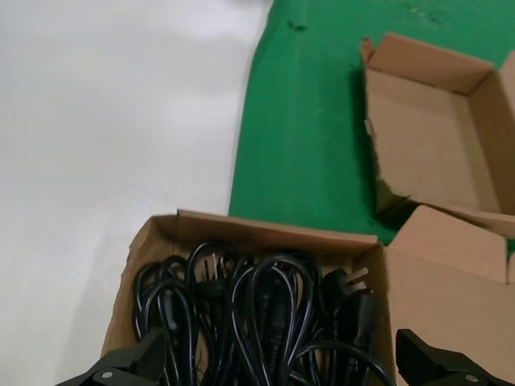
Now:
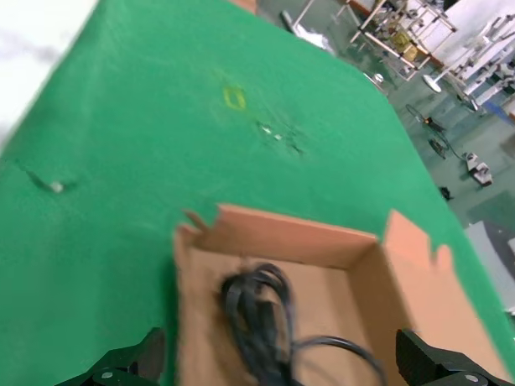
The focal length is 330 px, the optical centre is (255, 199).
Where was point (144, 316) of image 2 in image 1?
[341, 92]
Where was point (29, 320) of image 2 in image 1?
[294, 82]
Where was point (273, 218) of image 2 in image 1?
[415, 43]
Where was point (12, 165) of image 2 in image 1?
[279, 19]
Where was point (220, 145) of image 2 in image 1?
[377, 18]
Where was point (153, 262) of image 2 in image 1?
[343, 71]
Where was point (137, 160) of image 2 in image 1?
[329, 24]
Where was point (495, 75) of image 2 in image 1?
out of view
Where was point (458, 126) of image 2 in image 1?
out of view
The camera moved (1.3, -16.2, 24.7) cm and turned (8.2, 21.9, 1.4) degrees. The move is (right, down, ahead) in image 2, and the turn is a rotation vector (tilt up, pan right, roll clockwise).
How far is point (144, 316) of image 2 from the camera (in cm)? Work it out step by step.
Same point in image 1: (341, 92)
Lens distortion: small
With the camera's turn undone = (341, 92) rotated by (-8.2, -21.9, -1.4) degrees = (210, 144)
Shift in y = 144 − 316 = -172 px
Pixels from centre = 144 − 199 = -55 px
Depth = (focal length × move down − pixels from centre × move ahead) ÷ shift = (330 × (-16.2) − (-55) × 24.7) ÷ (-172) = (-5346 − (-1358.5)) ÷ (-172) = -3987.5 ÷ (-172) = 23.2 cm
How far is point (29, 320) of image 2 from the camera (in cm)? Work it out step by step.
Same point in image 1: (294, 82)
Lens distortion: small
With the camera's turn undone = (294, 82) rotated by (-8.2, -21.9, -1.4) degrees = (164, 131)
Shift in y = 131 − 320 = -189 px
Pixels from centre = 131 − 199 = -68 px
Depth = (focal length × move down − pixels from centre × move ahead) ÷ shift = (330 × (-16.2) − (-68) × 24.7) ÷ (-189) = (-5346 − (-1679.6)) ÷ (-189) = -3666.4 ÷ (-189) = 19.4 cm
